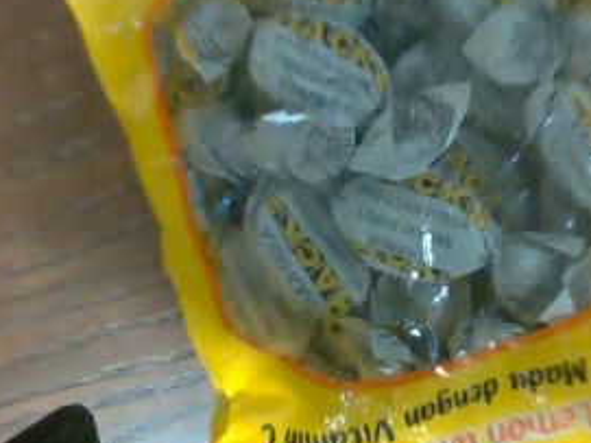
> distance from the surface at (101,44) to the surface at (216,201)?
(a) 16 millimetres
(b) 145 millimetres
(c) 69 millimetres
(d) 33 millimetres
(d) 33 millimetres
> Please report the distance between the lens and the surface at (210,42).
(a) 240 millimetres
(b) 117 millimetres
(b) 117 millimetres
> From where this photo was taken, how far away is the surface at (448,64)?
(a) 115 millimetres
(b) 196 millimetres
(a) 115 millimetres
> Quick sanity check: the surface at (101,44) more than 260 millimetres out from the camera?
(a) No
(b) Yes
(a) No
> How far is the surface at (295,136) from where the picture was taken?
(a) 67 millimetres
(b) 116 millimetres
(c) 201 millimetres
(b) 116 millimetres
> Length of the straight line joining the surface at (210,42) and the surface at (570,29)?
(a) 103 millimetres
(b) 60 millimetres
(c) 177 millimetres
(d) 35 millimetres
(b) 60 millimetres
